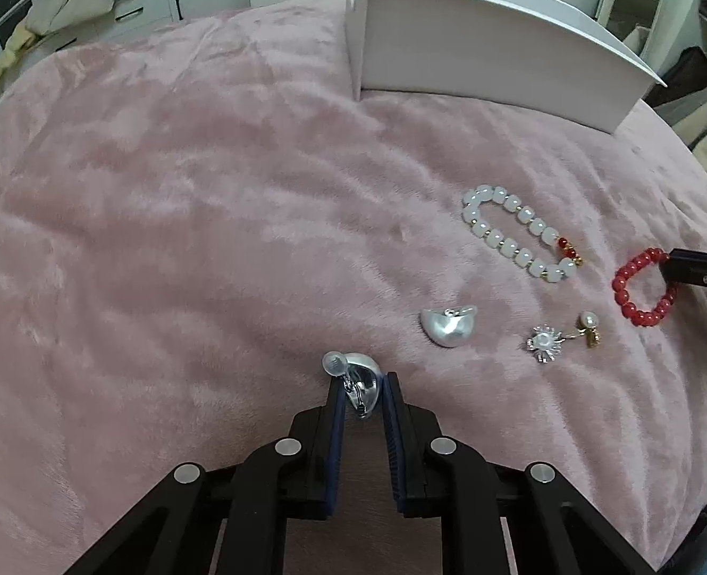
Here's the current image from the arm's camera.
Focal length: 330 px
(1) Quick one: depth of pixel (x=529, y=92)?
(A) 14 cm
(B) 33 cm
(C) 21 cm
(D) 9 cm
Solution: C
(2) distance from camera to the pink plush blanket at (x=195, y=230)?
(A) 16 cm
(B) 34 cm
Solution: A
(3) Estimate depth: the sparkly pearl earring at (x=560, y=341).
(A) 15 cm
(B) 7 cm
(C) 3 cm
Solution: A
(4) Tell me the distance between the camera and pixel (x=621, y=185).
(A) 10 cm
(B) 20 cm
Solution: B
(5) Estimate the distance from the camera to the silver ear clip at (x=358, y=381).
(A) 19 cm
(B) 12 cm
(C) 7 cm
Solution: B
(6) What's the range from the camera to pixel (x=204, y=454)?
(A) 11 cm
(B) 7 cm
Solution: A
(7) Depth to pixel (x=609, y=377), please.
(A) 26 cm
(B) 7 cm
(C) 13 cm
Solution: C
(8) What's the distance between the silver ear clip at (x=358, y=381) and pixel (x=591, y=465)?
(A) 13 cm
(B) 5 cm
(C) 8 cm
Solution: A
